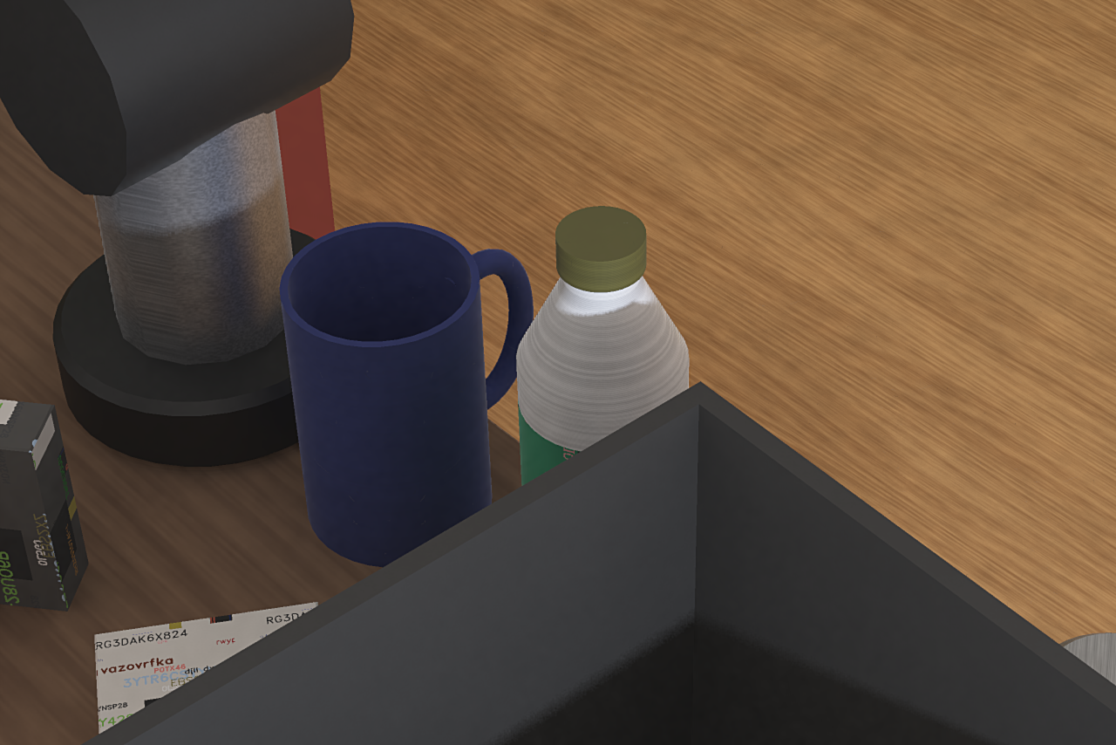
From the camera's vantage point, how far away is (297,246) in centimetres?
101.7

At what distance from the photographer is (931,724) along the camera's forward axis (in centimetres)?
70.9

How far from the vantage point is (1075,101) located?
2.41 metres

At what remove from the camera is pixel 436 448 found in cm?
88.7

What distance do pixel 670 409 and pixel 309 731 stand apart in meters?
0.15

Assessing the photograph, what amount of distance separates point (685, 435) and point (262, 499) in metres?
0.27

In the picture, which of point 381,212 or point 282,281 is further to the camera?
point 381,212

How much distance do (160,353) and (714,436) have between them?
0.31m

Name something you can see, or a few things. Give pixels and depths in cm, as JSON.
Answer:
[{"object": "mug", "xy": [397, 397], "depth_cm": 86.4}]

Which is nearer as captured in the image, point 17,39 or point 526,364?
point 526,364

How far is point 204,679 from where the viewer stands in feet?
2.14

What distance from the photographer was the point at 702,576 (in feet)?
2.55

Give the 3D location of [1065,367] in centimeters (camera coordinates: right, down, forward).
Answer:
(44.5, -0.4, 210.0)

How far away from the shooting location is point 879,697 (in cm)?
72.6

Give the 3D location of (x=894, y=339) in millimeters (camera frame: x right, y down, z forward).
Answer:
(299, -29, 2134)

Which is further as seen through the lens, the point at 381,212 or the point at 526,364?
the point at 381,212

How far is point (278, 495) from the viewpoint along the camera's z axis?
0.95 m

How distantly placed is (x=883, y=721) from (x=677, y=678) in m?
0.10
